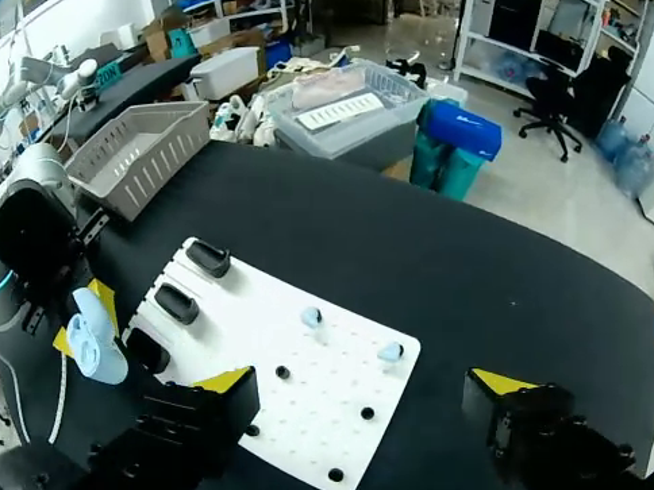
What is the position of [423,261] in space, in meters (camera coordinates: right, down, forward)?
(0.103, 0.017, 0.293)

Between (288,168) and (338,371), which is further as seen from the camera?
(288,168)

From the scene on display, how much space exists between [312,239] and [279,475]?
0.810 feet

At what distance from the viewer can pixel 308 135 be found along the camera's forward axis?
551 millimetres

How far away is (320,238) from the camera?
0.323m

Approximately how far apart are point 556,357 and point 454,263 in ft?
0.518

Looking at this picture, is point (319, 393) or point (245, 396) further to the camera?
point (319, 393)

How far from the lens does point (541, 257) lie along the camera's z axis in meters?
0.281

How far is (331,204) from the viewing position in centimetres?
35.2

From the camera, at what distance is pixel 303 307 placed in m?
0.267

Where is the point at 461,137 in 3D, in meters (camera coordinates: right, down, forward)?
(0.549, -0.469, 1.045)

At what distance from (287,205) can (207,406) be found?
1.009ft

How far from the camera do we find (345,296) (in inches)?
10.95

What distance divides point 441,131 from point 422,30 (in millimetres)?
3718

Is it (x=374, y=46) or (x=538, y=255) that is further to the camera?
(x=374, y=46)

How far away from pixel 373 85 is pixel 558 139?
1824 mm

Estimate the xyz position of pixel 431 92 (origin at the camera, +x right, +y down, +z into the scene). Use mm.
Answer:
(493, -775, 1206)

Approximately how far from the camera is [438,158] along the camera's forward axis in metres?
1.206

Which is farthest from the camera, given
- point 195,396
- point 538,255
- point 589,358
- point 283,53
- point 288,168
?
point 283,53

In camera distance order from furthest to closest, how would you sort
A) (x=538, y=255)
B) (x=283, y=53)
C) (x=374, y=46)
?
(x=374, y=46)
(x=283, y=53)
(x=538, y=255)

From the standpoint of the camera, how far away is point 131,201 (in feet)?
1.219

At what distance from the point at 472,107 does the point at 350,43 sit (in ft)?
7.132

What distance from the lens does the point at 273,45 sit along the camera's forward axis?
2.520 m
